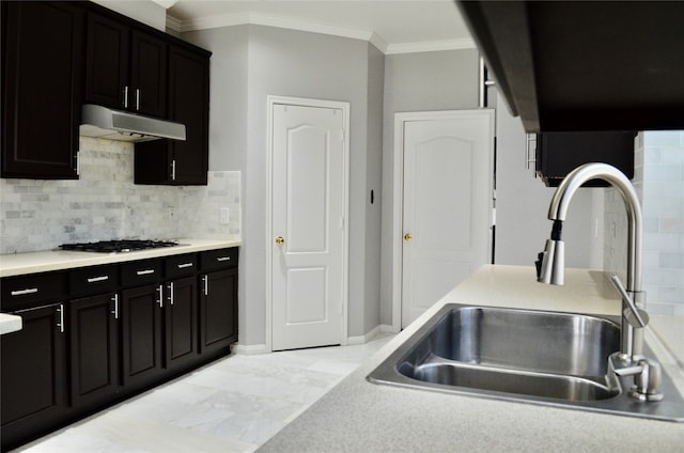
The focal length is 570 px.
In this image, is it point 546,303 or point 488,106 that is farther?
point 488,106

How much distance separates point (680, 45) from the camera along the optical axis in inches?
20.6

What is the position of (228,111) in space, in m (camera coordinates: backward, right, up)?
(-4.60, -0.91, 0.92)

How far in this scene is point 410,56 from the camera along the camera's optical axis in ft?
17.2

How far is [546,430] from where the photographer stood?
0.94 metres

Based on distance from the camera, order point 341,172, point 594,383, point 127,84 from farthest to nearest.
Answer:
point 341,172 → point 127,84 → point 594,383

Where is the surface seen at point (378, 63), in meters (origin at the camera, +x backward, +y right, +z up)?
(-5.19, 0.33, 1.48)

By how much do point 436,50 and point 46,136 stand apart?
3.35 metres

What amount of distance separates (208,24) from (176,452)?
330 centimetres

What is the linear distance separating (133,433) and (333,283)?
2.26m

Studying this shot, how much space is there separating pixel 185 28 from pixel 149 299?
2372 mm

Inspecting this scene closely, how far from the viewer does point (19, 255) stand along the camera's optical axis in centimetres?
327

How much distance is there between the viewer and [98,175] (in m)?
4.04

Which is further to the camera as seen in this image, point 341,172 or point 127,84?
point 341,172

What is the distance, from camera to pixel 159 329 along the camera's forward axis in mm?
3771

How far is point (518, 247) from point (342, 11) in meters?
2.39

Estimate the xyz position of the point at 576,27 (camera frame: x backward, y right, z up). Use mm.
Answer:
(-480, 197, 167)

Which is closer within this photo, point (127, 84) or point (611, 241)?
point (611, 241)

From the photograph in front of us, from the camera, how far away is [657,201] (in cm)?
165

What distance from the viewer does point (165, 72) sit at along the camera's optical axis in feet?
13.6

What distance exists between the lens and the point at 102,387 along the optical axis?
326 centimetres

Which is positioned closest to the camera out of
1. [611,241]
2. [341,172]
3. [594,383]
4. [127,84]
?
[594,383]

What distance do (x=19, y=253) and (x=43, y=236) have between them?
0.72 ft
